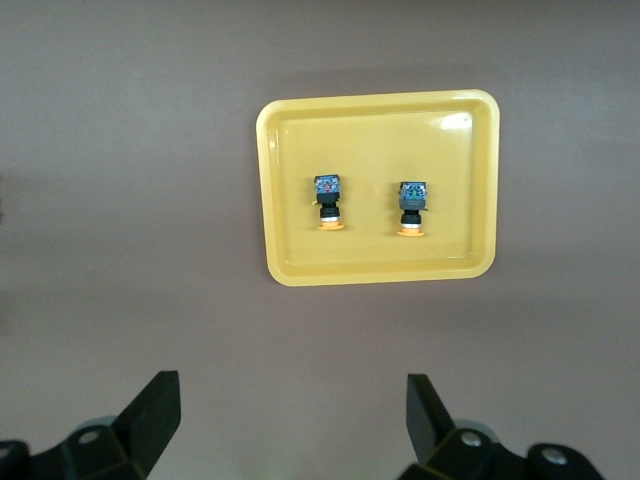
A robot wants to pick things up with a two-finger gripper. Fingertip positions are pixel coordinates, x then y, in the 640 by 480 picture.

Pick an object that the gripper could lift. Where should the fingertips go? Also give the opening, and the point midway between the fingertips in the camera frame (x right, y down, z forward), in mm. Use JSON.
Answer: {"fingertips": [[391, 208], [430, 207]], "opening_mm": 58, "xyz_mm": [130, -49, 569]}

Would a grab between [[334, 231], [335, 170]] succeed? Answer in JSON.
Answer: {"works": true}

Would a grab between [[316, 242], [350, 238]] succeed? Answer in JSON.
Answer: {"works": false, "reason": "misses"}

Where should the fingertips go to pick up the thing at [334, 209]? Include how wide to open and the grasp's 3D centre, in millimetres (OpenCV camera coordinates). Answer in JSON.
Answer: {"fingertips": [[311, 203], [346, 199]], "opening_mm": 51, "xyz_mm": [9, -58, 569]}

